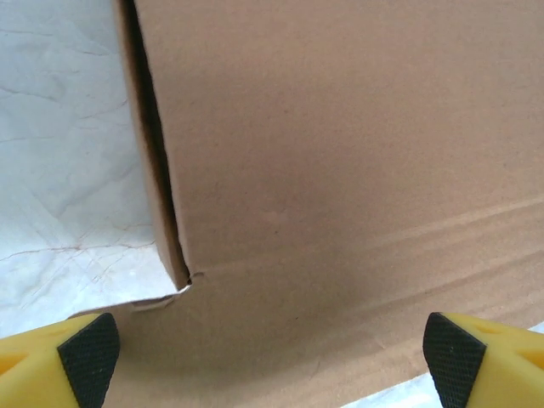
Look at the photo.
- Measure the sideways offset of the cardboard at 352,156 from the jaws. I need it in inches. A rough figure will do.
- right 2 in
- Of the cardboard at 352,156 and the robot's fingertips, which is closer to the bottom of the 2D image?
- the robot's fingertips
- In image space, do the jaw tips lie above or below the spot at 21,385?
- above
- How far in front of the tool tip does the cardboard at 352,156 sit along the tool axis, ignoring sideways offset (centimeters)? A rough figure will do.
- around 11 cm
